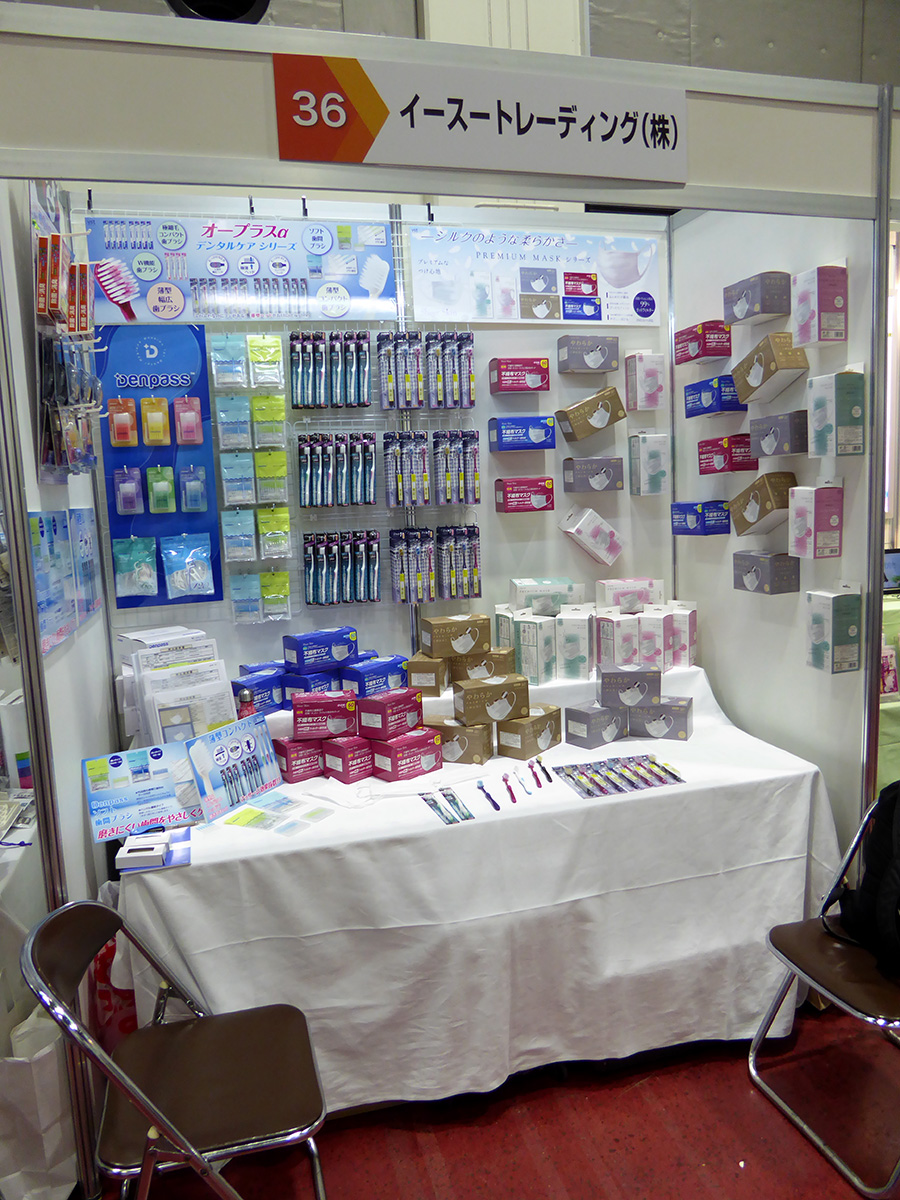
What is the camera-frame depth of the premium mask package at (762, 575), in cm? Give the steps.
Opposite edges: (733, 572), (799, 574)
True size parallel to the image plane ≈ 19.9 cm
Apparent size = √((799 − 733)² + (574 − 572)²) = 66 px
Focal length ≈ 830 px
Distance = focal length × true size ÷ apparent size = 830 × 19.9 ÷ 66 = 250.3 cm
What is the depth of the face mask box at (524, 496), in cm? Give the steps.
Opposite edges: (494, 495), (553, 493)
True size parallel to the image plane ≈ 20.4 cm
Apparent size = √((553 − 494)² + (495 − 493)²) = 59 px
Distance = focal length × true size ÷ apparent size = 830 × 20.4 ÷ 59 = 287.0 cm
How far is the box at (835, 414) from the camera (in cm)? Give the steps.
Opposite edges: (836, 372), (835, 456)
True size parallel to the image plane ≈ 21.6 cm
Apparent size = √((836 − 835)² + (456 − 372)²) = 84 px
Distance = focal length × true size ÷ apparent size = 830 × 21.6 ÷ 84 = 213.4 cm
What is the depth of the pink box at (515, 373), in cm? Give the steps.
Opposite edges: (489, 376), (549, 374)
True size parallel to the image plane ≈ 20.5 cm
Apparent size = √((549 − 489)² + (376 − 374)²) = 60 px
Distance = focal length × true size ÷ apparent size = 830 × 20.5 ÷ 60 = 283.6 cm
